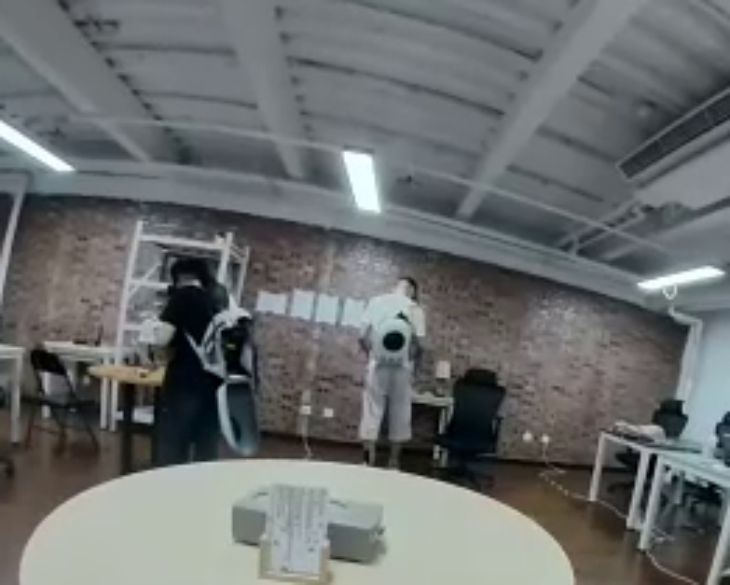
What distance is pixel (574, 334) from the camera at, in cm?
The camera is 439.3 cm from pixel (574, 334).
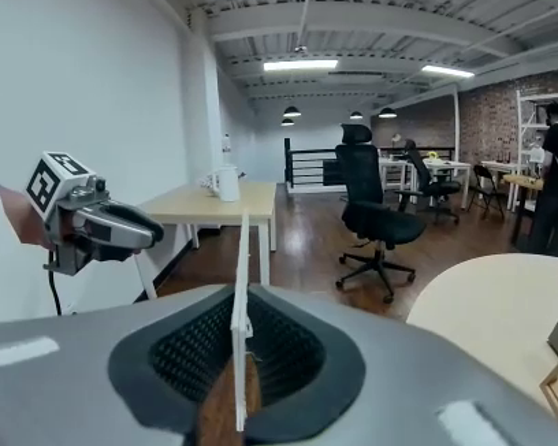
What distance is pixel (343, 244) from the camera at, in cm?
The camera is 234.0 cm from pixel (343, 244).
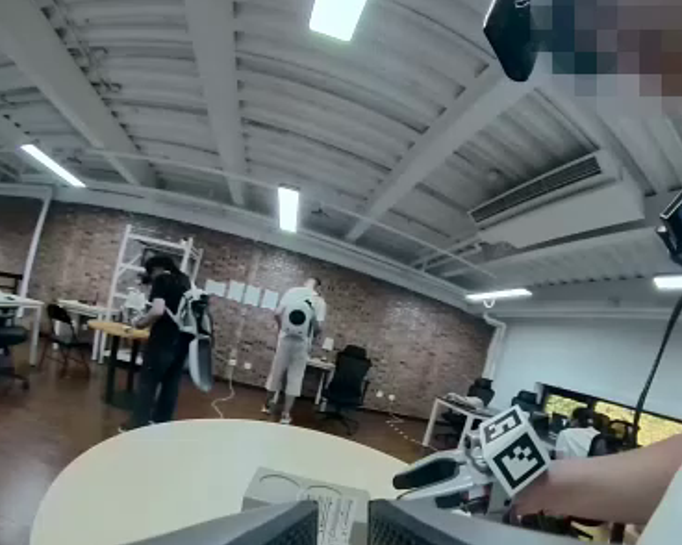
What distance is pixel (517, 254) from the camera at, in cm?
The camera is 300.2 cm from pixel (517, 254).
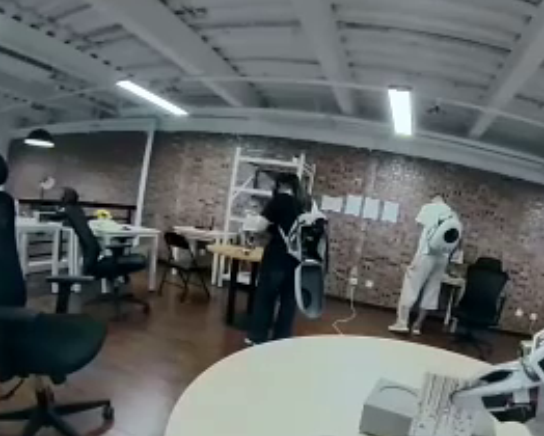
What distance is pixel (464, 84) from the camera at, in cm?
The camera is 286.2 cm from pixel (464, 84).
